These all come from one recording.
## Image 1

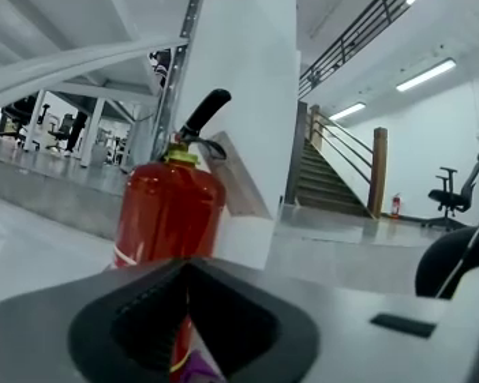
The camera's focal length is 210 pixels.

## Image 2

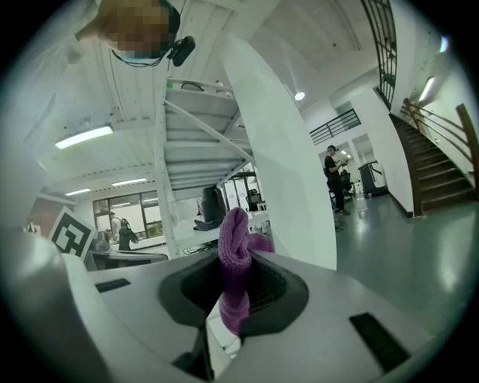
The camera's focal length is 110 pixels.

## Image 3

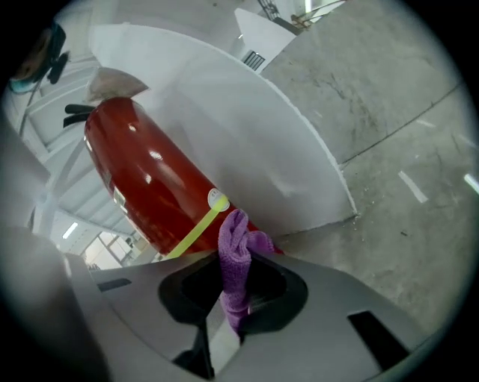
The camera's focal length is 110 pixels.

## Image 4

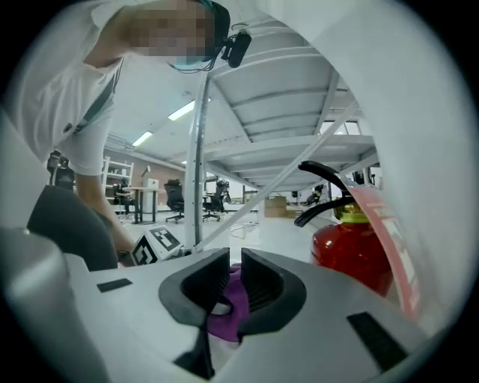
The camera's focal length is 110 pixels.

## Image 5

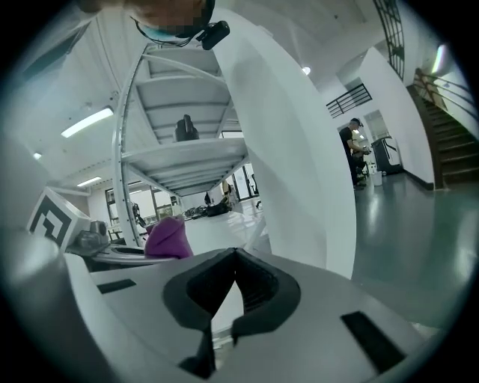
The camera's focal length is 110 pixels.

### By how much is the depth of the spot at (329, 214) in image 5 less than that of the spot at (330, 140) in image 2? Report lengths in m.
3.892 m

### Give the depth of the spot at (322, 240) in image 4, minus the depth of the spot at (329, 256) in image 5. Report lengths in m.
-0.065 m

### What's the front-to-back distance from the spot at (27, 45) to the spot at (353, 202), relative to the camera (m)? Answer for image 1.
2.944 m

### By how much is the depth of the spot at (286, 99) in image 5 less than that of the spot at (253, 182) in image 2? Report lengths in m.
5.349 m

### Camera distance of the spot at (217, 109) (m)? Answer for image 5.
0.704 m

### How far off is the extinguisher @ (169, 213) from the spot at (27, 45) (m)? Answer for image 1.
0.513 m

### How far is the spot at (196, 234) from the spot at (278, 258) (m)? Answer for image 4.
0.268 m

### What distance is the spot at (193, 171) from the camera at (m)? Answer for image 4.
0.300 m

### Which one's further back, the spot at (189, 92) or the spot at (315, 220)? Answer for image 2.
the spot at (189, 92)

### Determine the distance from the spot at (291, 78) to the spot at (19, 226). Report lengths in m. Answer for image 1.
0.713 m

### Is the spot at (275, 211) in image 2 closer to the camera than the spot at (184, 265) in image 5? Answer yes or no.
no

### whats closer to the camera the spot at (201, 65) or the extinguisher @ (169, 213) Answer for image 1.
the extinguisher @ (169, 213)

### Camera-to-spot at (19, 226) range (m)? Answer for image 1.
0.329 m

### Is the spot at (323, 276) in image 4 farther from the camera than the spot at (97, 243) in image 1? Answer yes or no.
no

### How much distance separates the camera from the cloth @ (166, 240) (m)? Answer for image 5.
0.122 m

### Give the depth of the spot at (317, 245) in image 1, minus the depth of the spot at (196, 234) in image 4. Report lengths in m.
0.300 m

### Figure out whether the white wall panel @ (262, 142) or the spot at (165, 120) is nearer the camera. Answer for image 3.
the white wall panel @ (262, 142)

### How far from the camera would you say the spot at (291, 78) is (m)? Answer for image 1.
0.374 m

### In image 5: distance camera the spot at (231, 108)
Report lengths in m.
0.685 m

